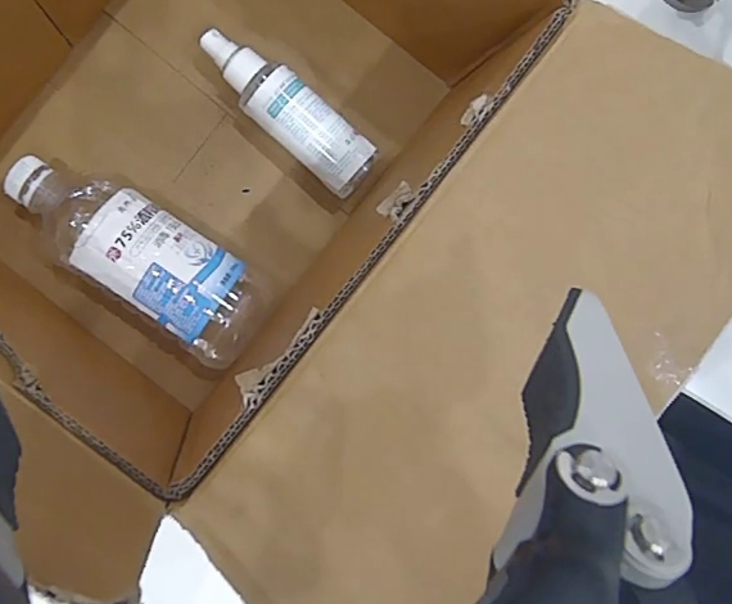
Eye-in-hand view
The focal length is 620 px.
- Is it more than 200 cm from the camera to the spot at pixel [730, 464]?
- No
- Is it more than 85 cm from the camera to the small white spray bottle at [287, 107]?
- No
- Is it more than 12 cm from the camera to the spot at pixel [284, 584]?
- Yes
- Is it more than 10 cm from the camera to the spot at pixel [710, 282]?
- Yes
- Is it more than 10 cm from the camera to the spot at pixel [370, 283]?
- Yes
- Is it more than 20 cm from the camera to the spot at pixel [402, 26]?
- Yes
